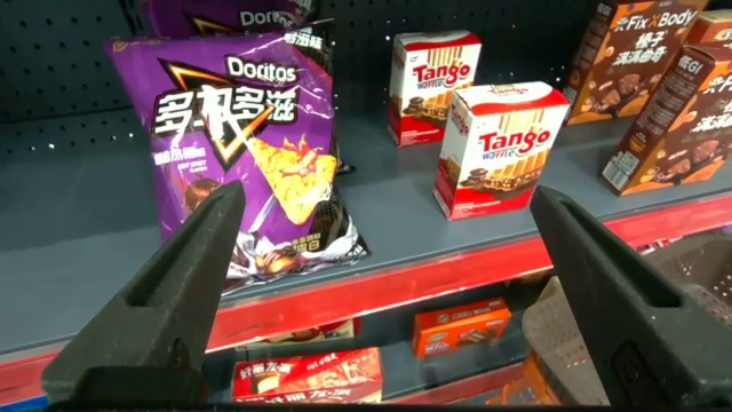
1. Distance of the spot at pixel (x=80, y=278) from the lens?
Approx. 0.370 m
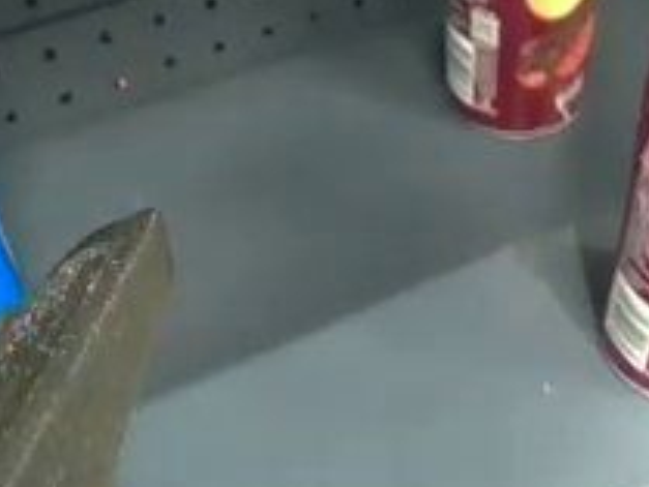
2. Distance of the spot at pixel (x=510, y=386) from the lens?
Approx. 0.372 m
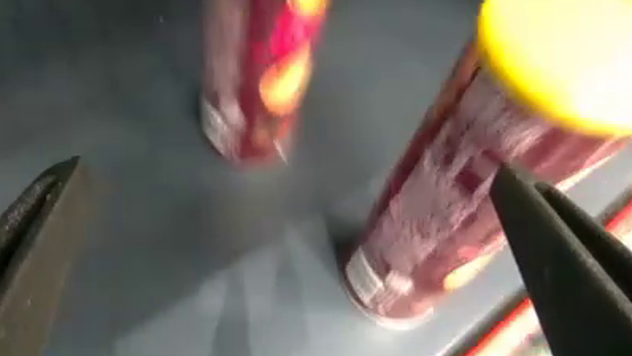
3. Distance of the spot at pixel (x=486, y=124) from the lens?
Approx. 0.183 m
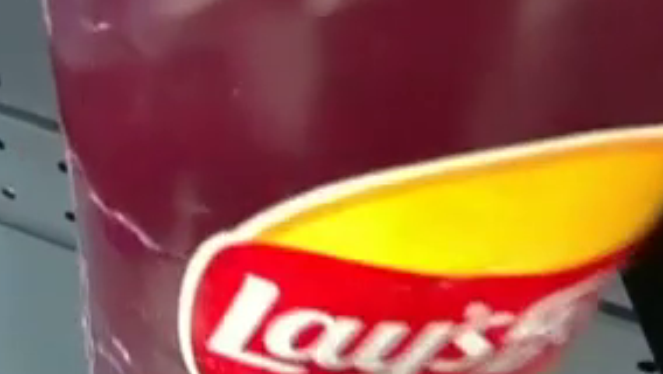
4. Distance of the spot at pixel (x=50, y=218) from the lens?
Approx. 0.283 m
